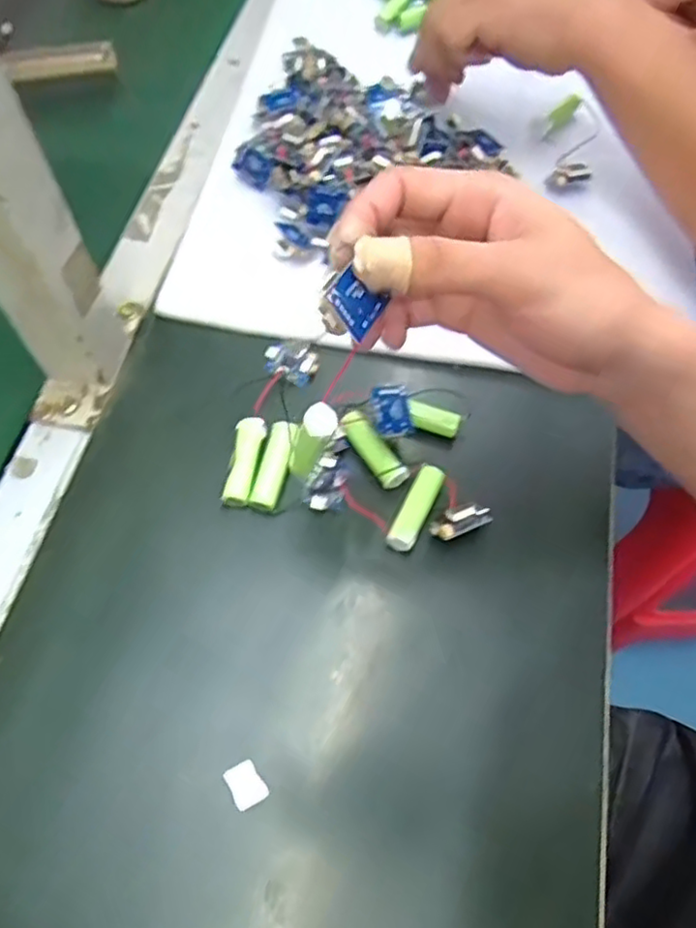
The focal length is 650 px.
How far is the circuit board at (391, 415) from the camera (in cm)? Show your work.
Edge pixels: (386, 385), (395, 438)
Actual size ≈ 3.0 cm
Size in pixels = √((395 − 386)² + (438 − 385)²) = 54 px
Depth = focal length × actual size / size in pixels = 650 × 3.0 / 54 = 36.1 cm
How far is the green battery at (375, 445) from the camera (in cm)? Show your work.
Edge pixels: (343, 415), (401, 485)
Actual size ≈ 5.2 cm
Size in pixels = √((401 − 343)² + (485 − 415)²) = 91 px
Depth = focal length × actual size / size in pixels = 650 × 5.2 / 91 = 37.1 cm
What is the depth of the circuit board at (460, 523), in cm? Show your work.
Edge pixels: (430, 533), (489, 508)
Actual size ≈ 3.4 cm
Size in pixels = √((489 − 430)² + (533 − 508)²) = 64 px
Depth = focal length × actual size / size in pixels = 650 × 3.4 / 64 = 34.5 cm
